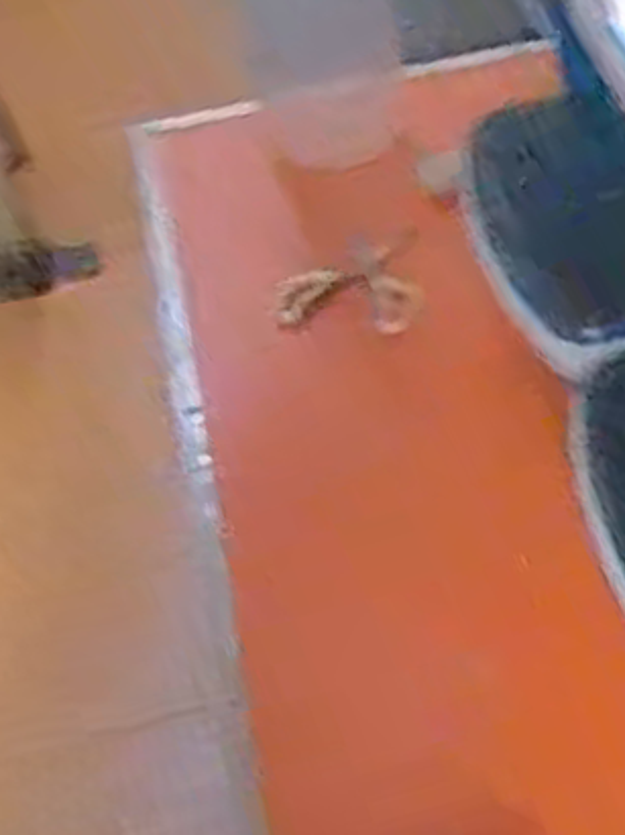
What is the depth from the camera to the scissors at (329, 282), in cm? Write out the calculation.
Opposite edges: (275, 294), (421, 293)
True size parallel to the image plane ≈ 10.6 cm
Size in pixels = √((421 - 275)² + (294 - 293)²) = 146 px
Focal length ≈ 1480 px
Depth = focal length × true size / size in pixels = 1480 × 10.6 / 146 = 107.5 cm
